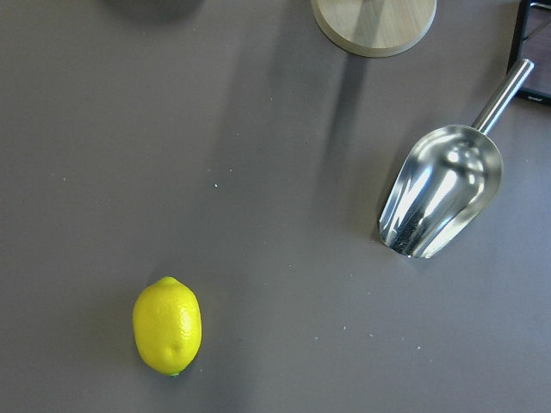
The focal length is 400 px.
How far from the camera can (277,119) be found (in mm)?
469

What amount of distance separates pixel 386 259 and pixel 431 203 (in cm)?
8.0

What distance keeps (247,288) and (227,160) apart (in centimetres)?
14.7

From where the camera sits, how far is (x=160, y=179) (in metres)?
0.45

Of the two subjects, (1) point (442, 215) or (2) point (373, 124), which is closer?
(1) point (442, 215)

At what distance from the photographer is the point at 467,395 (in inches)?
16.87

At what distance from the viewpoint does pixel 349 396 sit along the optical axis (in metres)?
0.42

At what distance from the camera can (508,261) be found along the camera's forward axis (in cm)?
45.4

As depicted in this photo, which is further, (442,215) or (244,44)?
(244,44)

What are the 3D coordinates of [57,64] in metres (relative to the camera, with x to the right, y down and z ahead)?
(-0.258, -0.166, 0.467)

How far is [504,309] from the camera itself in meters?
0.45

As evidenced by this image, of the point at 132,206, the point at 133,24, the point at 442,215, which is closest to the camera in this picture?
the point at 442,215

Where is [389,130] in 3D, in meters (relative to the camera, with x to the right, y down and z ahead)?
(0.135, -0.089, 0.472)

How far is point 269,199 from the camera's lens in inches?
17.85

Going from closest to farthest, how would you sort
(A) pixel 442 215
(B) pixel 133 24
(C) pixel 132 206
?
(A) pixel 442 215, (C) pixel 132 206, (B) pixel 133 24

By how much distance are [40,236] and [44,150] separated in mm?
98

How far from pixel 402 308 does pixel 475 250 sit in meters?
0.11

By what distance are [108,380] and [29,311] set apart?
11.2cm

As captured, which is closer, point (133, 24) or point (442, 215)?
point (442, 215)

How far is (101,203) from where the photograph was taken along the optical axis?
0.44 m

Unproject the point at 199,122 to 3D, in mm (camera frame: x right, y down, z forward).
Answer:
(-89, -96, 464)

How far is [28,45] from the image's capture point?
47.0 cm

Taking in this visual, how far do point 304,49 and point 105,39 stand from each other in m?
0.24
